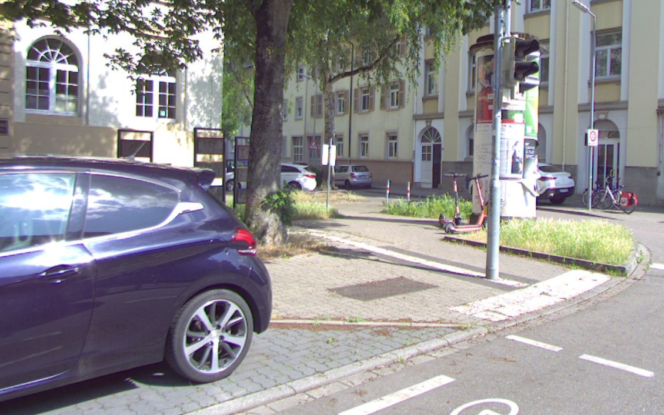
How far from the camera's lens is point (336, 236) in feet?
34.2

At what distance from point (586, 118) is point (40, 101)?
71.2 feet

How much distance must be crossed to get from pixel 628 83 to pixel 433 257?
19735mm

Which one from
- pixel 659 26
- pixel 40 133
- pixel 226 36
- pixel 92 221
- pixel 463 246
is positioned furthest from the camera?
pixel 659 26

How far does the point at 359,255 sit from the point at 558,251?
325 centimetres

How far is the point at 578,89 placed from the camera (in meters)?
25.7

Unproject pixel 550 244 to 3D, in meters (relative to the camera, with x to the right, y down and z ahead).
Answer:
(3.58, 0.57, 9.46)

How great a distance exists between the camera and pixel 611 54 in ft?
81.5

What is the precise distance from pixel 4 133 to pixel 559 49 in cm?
2257

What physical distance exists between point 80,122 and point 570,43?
2074 cm

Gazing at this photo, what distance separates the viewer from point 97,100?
1867cm

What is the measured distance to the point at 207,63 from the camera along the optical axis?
2092cm

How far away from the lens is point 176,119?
68.3ft

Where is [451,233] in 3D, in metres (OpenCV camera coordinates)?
(2.35, 0.47, 11.39)

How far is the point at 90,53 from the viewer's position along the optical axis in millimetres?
18405

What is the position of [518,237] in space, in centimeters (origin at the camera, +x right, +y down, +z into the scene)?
(334, 51, 1036)

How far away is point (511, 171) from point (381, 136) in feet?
85.4

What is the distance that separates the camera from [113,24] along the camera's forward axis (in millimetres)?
11024

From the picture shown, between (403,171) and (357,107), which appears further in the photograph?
(357,107)

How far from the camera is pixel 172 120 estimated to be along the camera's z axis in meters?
20.7

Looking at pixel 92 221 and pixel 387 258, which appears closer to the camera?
pixel 92 221

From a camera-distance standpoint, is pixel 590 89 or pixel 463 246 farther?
pixel 590 89

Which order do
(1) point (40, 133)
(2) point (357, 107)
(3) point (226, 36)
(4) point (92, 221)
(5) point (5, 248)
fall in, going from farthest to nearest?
(2) point (357, 107)
(1) point (40, 133)
(3) point (226, 36)
(4) point (92, 221)
(5) point (5, 248)
